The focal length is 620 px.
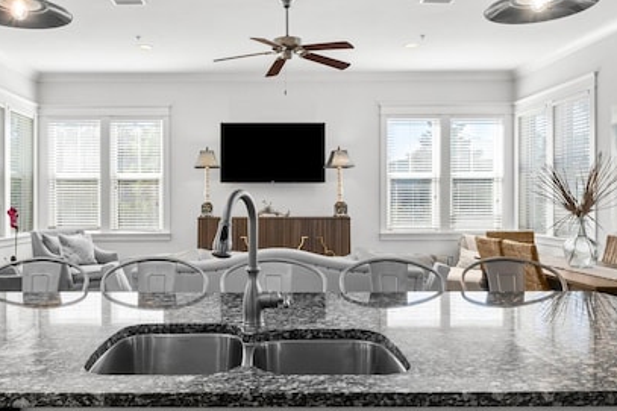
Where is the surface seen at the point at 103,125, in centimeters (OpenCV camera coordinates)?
(-262, -103, 769)

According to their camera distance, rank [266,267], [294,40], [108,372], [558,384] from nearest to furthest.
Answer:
[558,384], [108,372], [266,267], [294,40]

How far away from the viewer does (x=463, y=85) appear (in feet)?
26.3

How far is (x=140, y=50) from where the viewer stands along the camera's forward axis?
6.48 m

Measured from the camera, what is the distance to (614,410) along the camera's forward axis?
3.76ft

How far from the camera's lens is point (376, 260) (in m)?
2.80

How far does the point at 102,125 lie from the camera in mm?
7699

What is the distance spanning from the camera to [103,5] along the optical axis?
4.95 m

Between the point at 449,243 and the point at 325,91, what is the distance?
8.13 ft

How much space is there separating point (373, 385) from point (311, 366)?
0.56 meters

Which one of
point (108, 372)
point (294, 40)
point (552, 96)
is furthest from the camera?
point (552, 96)

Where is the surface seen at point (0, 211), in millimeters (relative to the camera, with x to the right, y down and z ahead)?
(-3370, 65, 6473)

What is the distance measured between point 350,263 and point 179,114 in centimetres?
483

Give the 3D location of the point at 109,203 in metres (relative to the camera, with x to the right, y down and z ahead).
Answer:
(-2.55, -0.02, 7.71)

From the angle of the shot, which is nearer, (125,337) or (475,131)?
(125,337)

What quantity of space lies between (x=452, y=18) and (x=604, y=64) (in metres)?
1.58

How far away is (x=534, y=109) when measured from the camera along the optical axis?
293 inches

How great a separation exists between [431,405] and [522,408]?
0.17 meters

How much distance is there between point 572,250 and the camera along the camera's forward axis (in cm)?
444

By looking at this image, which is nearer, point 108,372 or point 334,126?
point 108,372

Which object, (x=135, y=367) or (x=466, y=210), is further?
(x=466, y=210)

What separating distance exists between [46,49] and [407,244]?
190 inches

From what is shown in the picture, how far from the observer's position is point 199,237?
7214mm
